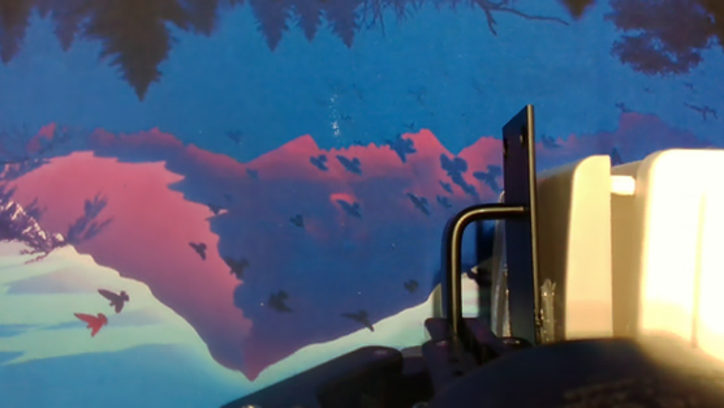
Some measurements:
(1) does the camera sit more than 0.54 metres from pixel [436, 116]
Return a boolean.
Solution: False
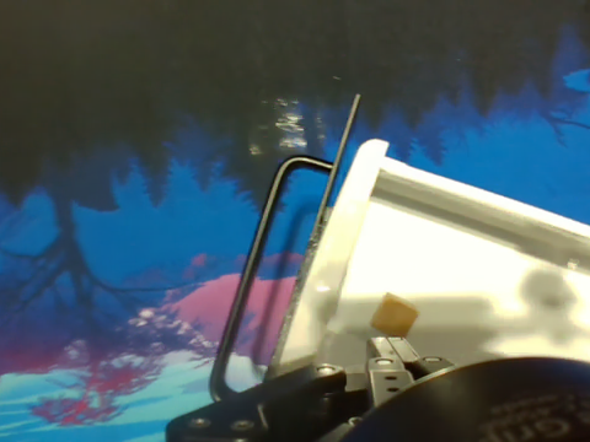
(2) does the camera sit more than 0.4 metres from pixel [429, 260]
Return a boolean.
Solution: False
